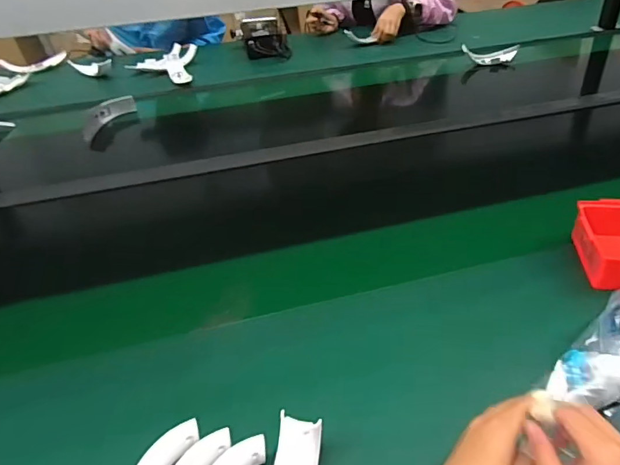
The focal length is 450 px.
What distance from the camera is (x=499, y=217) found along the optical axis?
0.72m

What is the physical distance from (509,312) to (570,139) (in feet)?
4.08

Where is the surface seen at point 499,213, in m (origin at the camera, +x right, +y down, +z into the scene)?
(0.317, -0.034, 0.716)

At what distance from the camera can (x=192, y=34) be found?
1.60 meters

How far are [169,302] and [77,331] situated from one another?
0.12 m

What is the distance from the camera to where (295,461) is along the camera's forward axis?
0.45 metres

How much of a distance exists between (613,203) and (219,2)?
1496 millimetres

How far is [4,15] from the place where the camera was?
1507 millimetres

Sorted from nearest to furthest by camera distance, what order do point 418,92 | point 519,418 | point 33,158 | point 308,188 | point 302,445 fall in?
1. point 519,418
2. point 302,445
3. point 33,158
4. point 418,92
5. point 308,188

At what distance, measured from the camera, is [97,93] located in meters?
1.31

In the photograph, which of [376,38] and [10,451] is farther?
[376,38]

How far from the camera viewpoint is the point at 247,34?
4.485 feet

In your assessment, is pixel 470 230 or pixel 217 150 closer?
pixel 470 230

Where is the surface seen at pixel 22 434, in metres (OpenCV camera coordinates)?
(-0.284, 0.198, 0.513)

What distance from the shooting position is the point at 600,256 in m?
0.57

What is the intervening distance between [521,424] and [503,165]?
1645 millimetres

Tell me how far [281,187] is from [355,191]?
35.6cm

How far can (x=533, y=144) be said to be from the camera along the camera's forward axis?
1.71m

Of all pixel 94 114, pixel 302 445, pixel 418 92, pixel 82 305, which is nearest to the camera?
pixel 302 445

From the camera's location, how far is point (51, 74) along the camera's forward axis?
1.35 m

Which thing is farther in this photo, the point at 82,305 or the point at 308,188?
the point at 308,188

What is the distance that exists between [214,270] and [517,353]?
47.8 centimetres

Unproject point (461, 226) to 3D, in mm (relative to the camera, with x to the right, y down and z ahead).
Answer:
(254, -14, 723)
